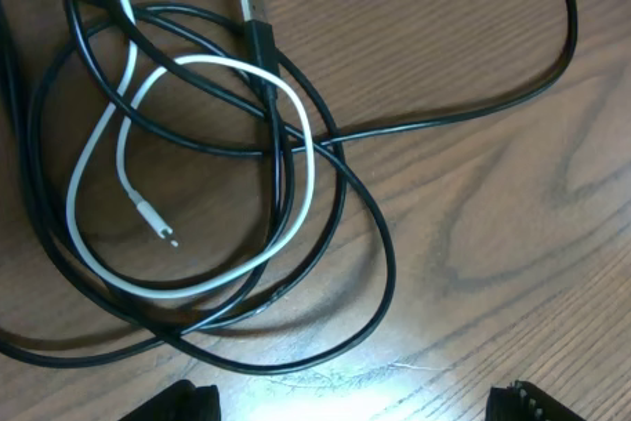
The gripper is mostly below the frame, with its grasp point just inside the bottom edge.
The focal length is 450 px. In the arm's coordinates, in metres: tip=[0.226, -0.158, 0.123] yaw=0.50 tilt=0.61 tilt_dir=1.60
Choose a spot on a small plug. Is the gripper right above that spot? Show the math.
Small plug: at (160, 227)
Spot straight below the gripper: (272, 337)
Error right in the picture ~ -0.053 m
Error up in the picture ~ 0.052 m
Picture right, in the arm's axes = (cos(yaw), sin(yaw)) = (cos(0.50), sin(0.50)) = (0.878, 0.479)
Picture up, in the arm's axes = (-sin(yaw), cos(yaw)) = (-0.479, 0.878)
Move = error right * picture right + error up * picture up = -0.053 * (0.878, 0.479) + 0.052 * (-0.479, 0.878) = (-0.071, 0.020) m
Goal = tip + move = (0.226, -0.158) + (-0.071, 0.020) = (0.155, -0.138) m
Distance to move = sqrt((-0.071)**2 + 0.020**2) = 0.074 m
Lined up (within 0.02 m)? 0.074 >= 0.02, so no
